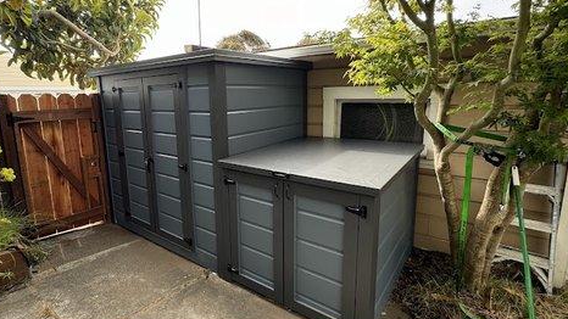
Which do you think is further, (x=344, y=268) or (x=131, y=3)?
(x=131, y=3)

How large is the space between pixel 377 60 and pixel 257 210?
1.56m

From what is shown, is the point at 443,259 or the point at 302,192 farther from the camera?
the point at 443,259

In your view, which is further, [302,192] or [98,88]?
[98,88]

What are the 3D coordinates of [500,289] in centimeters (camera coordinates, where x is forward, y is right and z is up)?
(273, 177, -107)

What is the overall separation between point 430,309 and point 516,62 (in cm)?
193

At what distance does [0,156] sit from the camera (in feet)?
10.4

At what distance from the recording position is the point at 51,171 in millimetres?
3620

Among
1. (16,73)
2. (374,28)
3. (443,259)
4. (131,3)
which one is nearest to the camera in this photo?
(374,28)

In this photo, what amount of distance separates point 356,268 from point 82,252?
3.15 metres

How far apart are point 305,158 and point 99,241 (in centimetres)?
294

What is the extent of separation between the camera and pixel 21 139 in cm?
328

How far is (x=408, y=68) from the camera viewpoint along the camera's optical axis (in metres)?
2.43

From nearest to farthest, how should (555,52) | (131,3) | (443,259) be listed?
(555,52)
(443,259)
(131,3)

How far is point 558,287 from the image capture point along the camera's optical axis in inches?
118

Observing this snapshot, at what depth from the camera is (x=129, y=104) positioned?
11.4 feet

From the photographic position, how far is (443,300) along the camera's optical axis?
2.62m

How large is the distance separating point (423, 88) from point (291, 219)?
1.40m

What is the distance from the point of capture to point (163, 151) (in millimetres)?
3250

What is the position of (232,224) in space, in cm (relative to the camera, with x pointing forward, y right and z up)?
(279, -50, -61)

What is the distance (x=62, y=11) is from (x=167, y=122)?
2736mm

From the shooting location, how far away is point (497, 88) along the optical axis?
6.72ft

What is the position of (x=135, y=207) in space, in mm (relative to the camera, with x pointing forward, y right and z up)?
(3835, -2014, -648)
